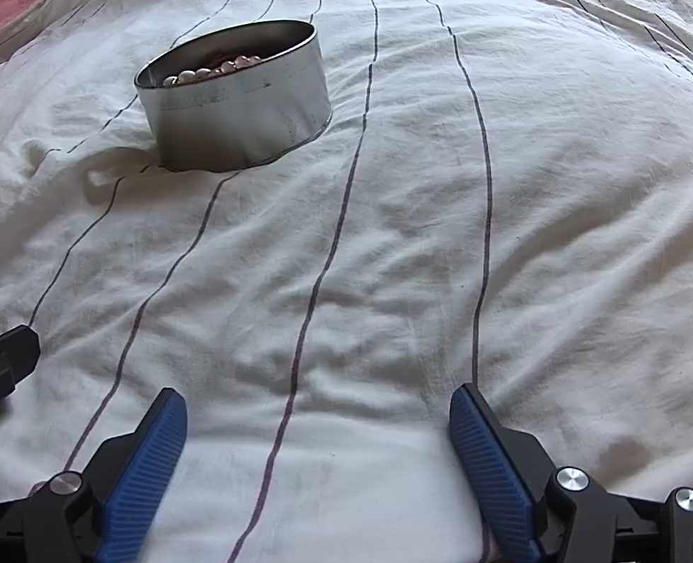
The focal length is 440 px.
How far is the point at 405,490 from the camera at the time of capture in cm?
9.6

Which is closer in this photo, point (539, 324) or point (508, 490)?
point (508, 490)

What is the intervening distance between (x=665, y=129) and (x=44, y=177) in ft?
1.07

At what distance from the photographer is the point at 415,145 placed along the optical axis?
0.18 m

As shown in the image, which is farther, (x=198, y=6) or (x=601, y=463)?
(x=198, y=6)

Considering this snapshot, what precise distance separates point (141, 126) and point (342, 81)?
4.74 inches

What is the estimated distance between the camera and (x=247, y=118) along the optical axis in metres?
0.18

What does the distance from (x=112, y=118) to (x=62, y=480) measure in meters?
0.24

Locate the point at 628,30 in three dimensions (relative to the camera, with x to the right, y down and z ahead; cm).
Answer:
(35.1, -30.7, 38.8)

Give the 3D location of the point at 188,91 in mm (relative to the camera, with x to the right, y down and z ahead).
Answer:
(-67, -82, 166)

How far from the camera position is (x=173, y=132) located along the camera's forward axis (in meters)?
0.18

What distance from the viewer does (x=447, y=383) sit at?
0.12 metres

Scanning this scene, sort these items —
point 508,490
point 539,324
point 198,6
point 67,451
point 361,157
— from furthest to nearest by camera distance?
point 198,6, point 361,157, point 539,324, point 67,451, point 508,490

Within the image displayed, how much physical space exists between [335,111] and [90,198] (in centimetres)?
12.6

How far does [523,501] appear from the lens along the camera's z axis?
0.07 m

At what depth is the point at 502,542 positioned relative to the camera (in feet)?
0.25

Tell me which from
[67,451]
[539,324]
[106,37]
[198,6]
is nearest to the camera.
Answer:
[67,451]

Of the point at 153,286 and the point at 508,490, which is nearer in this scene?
the point at 508,490

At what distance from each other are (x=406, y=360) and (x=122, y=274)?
0.11m

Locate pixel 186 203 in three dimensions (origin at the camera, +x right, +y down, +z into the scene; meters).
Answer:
(-0.065, -0.032, 0.167)

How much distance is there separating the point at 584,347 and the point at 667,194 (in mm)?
103

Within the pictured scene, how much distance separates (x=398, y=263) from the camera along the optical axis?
0.470ft

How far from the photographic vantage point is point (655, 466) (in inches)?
3.44
